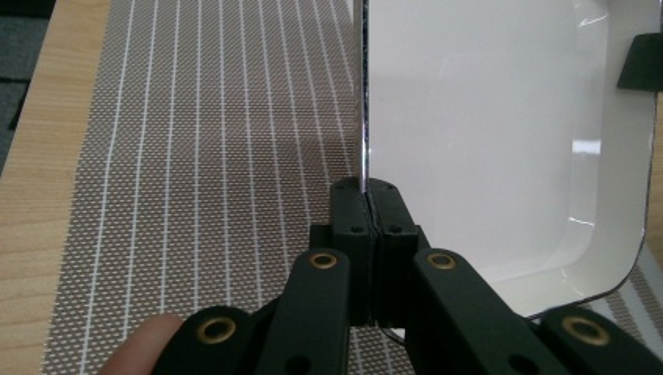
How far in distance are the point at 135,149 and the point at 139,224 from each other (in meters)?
0.039

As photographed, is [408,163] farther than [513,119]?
No

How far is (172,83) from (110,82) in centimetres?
3.0

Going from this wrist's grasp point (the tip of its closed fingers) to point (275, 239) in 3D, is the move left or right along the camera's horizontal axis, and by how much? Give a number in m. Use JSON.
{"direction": "left", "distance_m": 0.035}

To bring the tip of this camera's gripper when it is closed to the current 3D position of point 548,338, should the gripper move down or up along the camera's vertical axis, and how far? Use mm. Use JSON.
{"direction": "down", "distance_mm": 17}

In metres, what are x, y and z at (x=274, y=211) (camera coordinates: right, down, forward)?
(-0.027, 0.011, 0.162)

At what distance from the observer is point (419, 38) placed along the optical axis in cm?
13.2

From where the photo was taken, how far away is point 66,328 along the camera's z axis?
124 millimetres

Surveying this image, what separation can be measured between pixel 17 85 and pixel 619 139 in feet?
3.827

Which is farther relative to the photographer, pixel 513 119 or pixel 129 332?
pixel 513 119

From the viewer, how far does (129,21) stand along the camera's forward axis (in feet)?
0.641

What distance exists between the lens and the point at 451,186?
0.447ft

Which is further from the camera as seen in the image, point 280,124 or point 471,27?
point 280,124

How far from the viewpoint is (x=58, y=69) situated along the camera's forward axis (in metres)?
0.172

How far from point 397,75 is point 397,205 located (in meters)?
0.061

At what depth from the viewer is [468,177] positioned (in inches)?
5.51

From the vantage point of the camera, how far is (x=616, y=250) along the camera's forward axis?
16.0cm

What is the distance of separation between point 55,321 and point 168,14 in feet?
0.569

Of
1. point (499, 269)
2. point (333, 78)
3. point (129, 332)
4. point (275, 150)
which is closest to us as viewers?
point (129, 332)

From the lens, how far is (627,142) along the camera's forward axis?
0.524 ft

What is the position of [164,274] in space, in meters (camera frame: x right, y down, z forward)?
(-0.069, 0.036, 0.139)

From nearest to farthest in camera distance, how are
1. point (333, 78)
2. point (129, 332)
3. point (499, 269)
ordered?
point (129, 332), point (499, 269), point (333, 78)

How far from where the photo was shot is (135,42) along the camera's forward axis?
0.189 meters

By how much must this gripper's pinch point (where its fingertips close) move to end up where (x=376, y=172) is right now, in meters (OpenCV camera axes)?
(0.006, -0.013, 0.010)

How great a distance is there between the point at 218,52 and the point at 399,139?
132 millimetres

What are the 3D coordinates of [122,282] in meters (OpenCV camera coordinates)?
(-0.084, 0.038, 0.135)

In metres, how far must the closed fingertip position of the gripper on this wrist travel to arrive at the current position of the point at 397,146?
0.031
